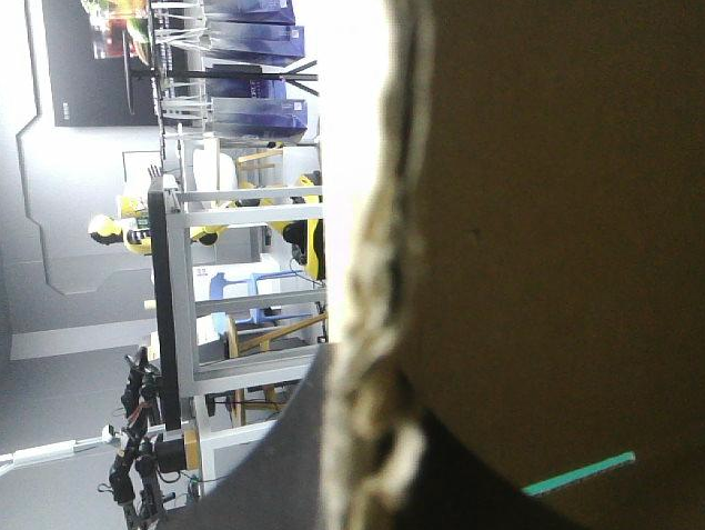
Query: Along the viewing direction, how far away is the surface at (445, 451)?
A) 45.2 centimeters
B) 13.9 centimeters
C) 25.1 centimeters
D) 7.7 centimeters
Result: D) 7.7 centimeters
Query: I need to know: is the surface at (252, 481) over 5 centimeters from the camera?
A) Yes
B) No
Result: A) Yes
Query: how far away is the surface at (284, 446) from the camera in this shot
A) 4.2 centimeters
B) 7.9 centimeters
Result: B) 7.9 centimeters
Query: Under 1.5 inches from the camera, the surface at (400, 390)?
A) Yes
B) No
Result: B) No
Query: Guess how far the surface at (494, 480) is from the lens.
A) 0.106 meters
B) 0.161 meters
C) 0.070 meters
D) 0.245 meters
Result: C) 0.070 meters
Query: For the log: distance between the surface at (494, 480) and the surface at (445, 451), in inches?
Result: 0.3 inches
